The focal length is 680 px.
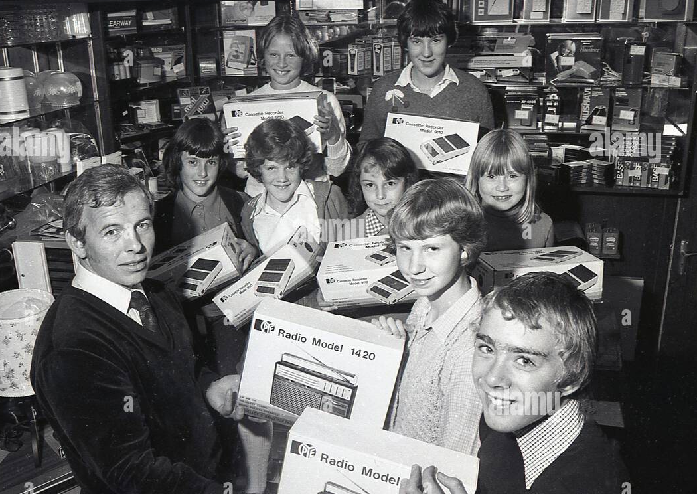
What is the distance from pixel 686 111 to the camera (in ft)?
13.3

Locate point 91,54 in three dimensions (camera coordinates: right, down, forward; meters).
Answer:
(-1.40, -1.05, 3.70)

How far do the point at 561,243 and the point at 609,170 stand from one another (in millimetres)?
745

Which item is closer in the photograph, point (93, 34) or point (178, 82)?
point (93, 34)

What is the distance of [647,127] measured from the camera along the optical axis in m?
4.21

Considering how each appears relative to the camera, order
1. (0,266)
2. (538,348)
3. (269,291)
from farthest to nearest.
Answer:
1. (0,266)
2. (269,291)
3. (538,348)

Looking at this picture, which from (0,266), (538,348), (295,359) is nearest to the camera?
(538,348)

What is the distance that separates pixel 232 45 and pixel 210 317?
8.78ft

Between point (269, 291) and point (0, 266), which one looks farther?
point (0, 266)

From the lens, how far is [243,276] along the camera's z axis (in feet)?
8.19

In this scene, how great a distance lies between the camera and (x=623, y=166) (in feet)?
13.8

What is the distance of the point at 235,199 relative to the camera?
131 inches

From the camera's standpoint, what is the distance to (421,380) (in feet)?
5.86

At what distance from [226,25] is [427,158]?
7.01 ft

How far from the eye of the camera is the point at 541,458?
1.41 m

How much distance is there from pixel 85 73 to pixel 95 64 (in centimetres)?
7

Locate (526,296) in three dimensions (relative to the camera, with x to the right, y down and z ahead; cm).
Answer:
(37, 10, 144)

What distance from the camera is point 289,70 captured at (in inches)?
136

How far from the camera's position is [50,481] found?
2.34 m

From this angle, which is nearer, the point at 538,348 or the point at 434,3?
the point at 538,348

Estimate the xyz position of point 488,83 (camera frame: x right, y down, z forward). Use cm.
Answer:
(88, -102, 432)

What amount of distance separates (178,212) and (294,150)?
0.65 meters

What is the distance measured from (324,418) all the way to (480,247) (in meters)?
0.70
